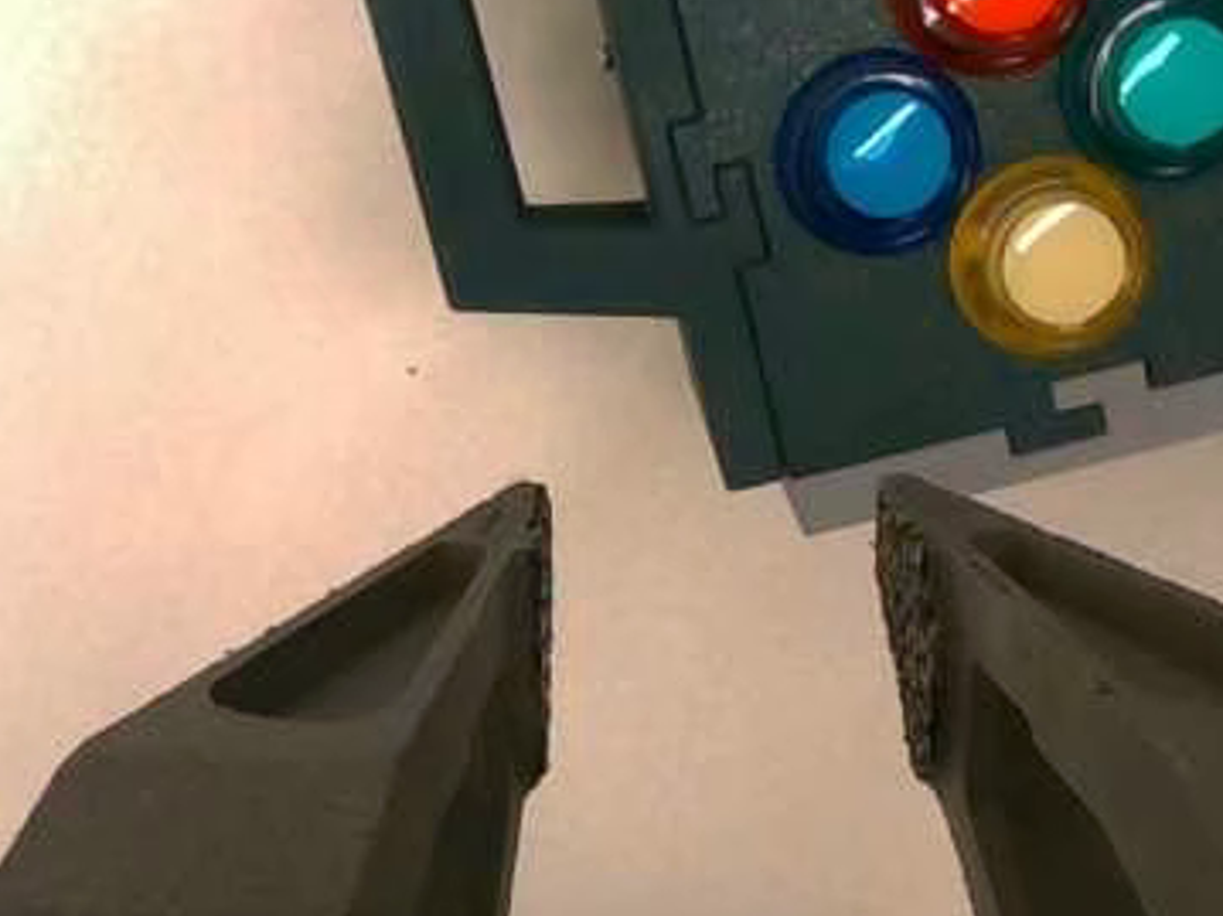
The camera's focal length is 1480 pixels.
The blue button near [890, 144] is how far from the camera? 22.8 centimetres
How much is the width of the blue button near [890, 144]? 2.0 centimetres
